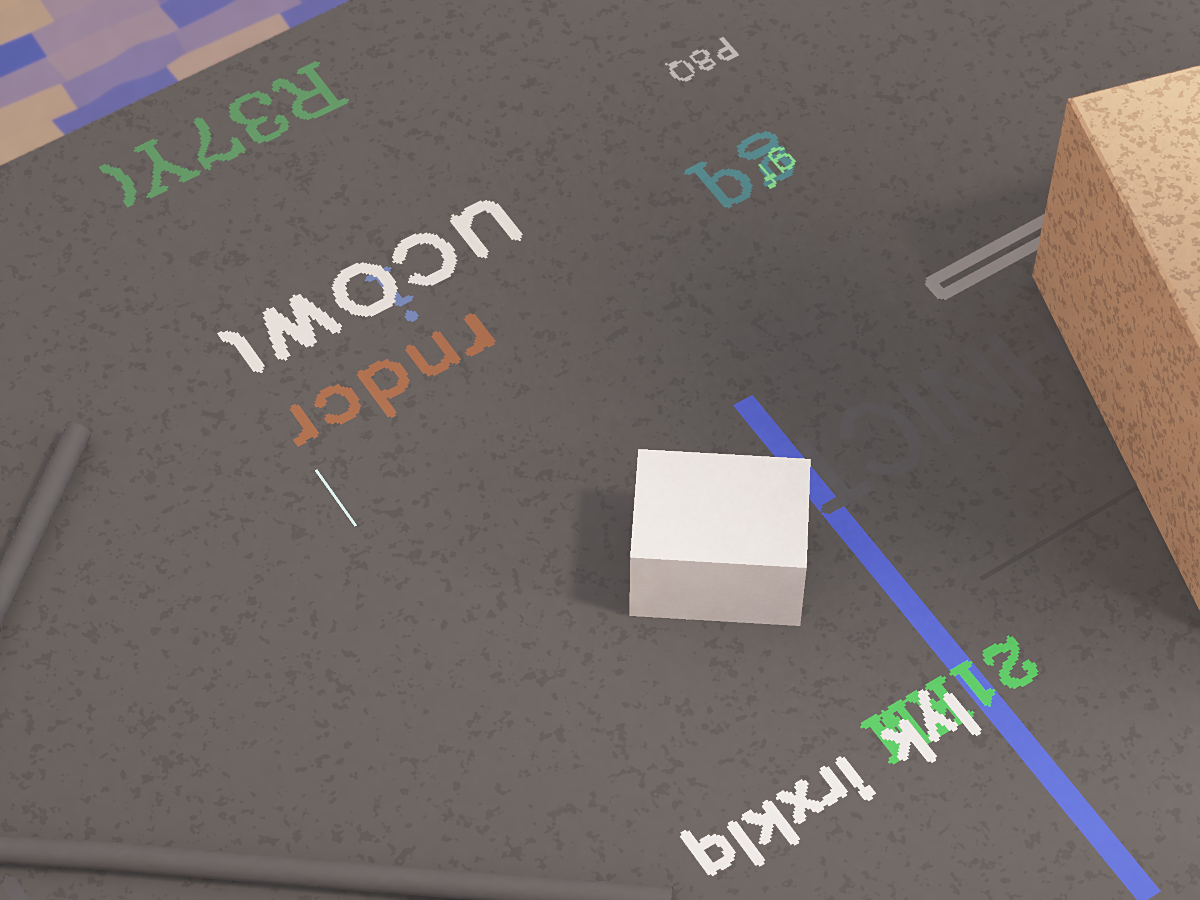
(1) depth check: the spot at pixel 1076,51 vs the spot at pixel 794,563, which is farther
[A] the spot at pixel 794,563
[B] the spot at pixel 1076,51
Solution: B
(2) Does the block seen at 719,537 fall at a range of less than 12 in from the camera?
[A] No
[B] Yes
Solution: A
(3) depth from camera for the spot at pixel 1070,226
[A] 104 in
[B] 53 in
[C] 14 in
[D] 27 in
Solution: D
(4) The spot at pixel 1195,85: more than 10 in from the lens or not?
[A] Yes
[B] No
Solution: A
(5) distance camera the spot at pixel 666,479
[A] 52 in
[B] 102 in
[C] 26 in
Solution: C
(6) how far away is the spot at pixel 1172,245 from the camera in this shot
[A] 41 in
[B] 104 in
[C] 65 in
[D] 25 in
Solution: D
